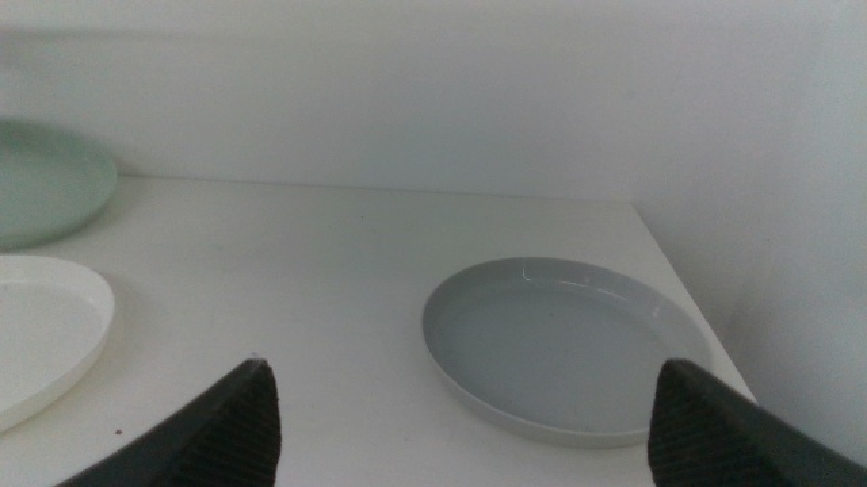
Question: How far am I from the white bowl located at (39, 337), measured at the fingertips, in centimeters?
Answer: 37 centimeters

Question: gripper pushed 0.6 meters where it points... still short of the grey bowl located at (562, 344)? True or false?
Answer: false

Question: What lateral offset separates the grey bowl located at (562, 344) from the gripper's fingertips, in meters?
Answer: 0.08 meters right

